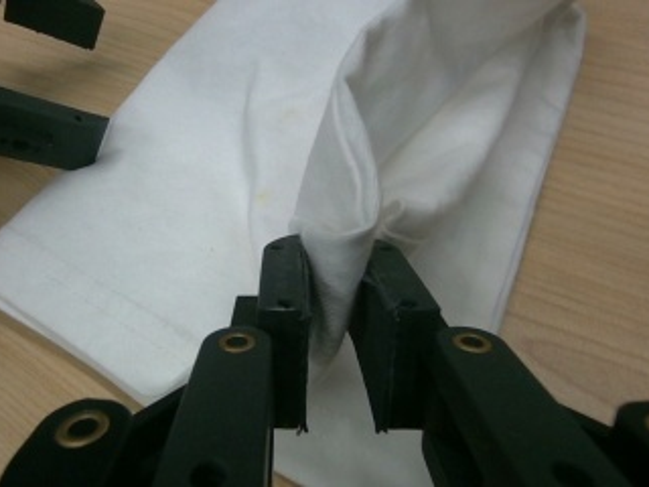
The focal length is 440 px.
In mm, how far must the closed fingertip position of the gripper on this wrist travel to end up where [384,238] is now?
20

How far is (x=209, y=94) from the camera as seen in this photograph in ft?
0.58

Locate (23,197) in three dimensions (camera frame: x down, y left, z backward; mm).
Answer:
(-20, 129, -178)

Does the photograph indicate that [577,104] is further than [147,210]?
Yes

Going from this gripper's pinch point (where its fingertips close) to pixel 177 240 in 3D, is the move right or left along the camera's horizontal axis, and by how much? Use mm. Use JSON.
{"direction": "left", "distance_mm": 51}

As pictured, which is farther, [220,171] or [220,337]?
[220,171]

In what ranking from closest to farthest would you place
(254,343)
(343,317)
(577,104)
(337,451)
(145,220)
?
(254,343), (343,317), (337,451), (145,220), (577,104)

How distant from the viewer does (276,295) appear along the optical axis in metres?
0.08

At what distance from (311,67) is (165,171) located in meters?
0.07

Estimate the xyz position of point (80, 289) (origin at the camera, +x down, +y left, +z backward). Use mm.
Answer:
(15, 83, -143)

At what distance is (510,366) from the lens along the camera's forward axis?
6.4 centimetres

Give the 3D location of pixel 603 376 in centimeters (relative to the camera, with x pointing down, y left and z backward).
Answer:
(3.6, -7.5, -12.5)

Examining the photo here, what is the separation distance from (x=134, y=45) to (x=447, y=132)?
178 millimetres

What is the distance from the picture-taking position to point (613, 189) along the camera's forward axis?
156 mm

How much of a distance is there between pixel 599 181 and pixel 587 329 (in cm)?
5.6

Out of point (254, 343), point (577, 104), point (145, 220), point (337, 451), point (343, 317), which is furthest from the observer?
point (577, 104)

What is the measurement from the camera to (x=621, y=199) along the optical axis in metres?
0.15

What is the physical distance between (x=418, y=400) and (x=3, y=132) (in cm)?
15.4

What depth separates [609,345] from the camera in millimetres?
129

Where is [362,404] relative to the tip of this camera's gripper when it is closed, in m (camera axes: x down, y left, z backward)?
(0.039, -0.011, -0.013)

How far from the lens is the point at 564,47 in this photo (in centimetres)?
18.6

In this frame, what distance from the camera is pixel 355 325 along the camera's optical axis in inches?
3.64

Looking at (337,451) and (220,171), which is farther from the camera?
(220,171)

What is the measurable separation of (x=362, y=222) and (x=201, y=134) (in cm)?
10.1

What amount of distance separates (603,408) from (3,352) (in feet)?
0.61

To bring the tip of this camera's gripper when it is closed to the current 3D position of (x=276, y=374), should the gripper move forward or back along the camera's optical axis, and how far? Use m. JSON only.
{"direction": "back", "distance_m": 0.038}

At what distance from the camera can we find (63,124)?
0.481ft
